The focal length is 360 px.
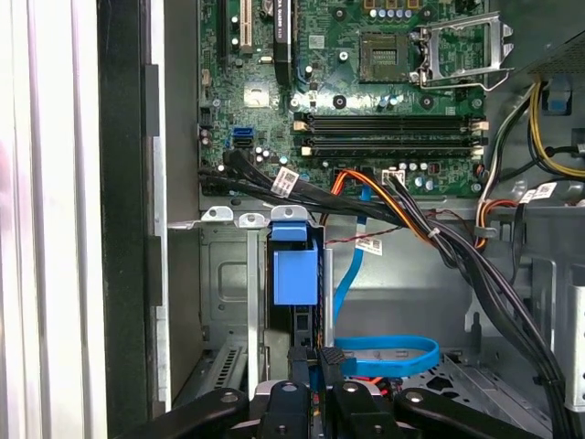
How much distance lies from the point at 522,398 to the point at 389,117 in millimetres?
241

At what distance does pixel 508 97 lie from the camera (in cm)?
32.2

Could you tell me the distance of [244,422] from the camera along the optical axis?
0.104 m

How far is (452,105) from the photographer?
1.032 ft

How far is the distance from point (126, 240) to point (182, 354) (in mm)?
126

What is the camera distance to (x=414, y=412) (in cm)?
10.5

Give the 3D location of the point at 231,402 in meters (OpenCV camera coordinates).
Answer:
(-0.017, 0.052, 0.105)

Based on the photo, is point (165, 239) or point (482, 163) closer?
point (165, 239)

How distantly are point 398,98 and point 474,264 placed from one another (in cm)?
15.8

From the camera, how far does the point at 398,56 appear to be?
1.021 ft

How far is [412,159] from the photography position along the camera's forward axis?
30.8 centimetres

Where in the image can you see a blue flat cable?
[389,369]

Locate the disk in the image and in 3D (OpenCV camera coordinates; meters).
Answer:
(294, 274), at (0.002, 0.024, 0.176)

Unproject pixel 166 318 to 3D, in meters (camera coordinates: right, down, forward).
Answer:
(-0.058, 0.044, 0.167)

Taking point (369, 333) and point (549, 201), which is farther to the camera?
point (369, 333)

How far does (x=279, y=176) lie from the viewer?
0.243 meters

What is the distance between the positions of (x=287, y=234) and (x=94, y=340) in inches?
4.06

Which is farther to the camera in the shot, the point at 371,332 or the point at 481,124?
the point at 371,332

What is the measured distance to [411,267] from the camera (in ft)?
1.106
